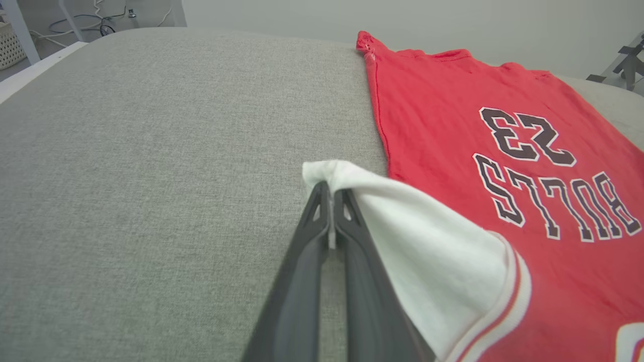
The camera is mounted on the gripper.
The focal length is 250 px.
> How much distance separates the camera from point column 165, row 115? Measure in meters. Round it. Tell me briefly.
Around 0.22 m.
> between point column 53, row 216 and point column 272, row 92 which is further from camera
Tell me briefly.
Farther: point column 272, row 92
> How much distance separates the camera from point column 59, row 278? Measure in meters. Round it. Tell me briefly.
Depth: 0.13 m.
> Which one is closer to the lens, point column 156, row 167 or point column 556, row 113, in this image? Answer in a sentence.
The closer one is point column 156, row 167.
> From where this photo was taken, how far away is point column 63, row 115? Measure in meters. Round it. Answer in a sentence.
Its depth is about 0.21 m.
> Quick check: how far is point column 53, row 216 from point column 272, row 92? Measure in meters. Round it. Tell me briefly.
Approximately 0.20 m.
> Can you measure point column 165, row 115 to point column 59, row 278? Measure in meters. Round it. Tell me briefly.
About 0.14 m.
